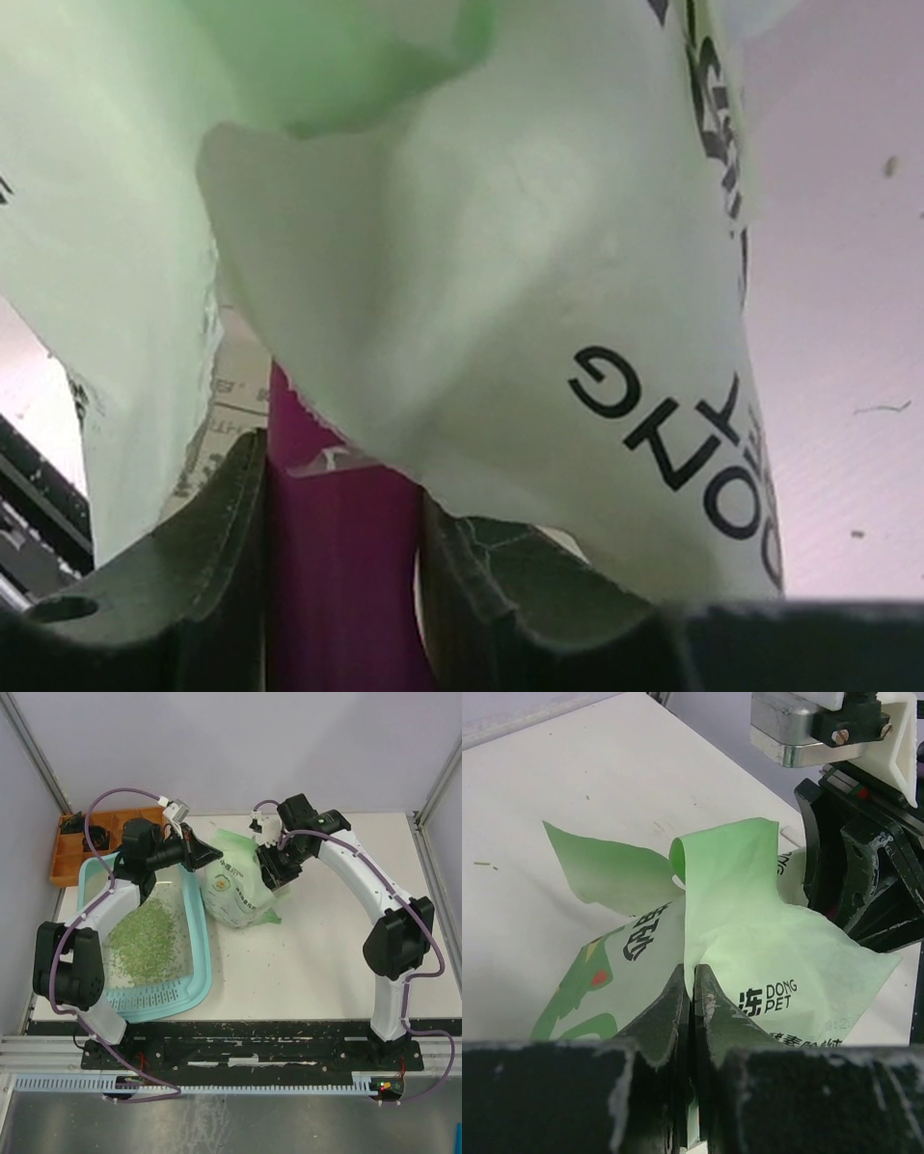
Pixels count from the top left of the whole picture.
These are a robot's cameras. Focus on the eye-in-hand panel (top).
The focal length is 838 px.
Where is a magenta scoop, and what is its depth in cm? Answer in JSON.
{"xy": [347, 671], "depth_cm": 10.1}
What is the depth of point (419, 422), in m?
0.097
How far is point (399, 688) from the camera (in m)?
0.102
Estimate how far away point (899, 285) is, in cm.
26.6
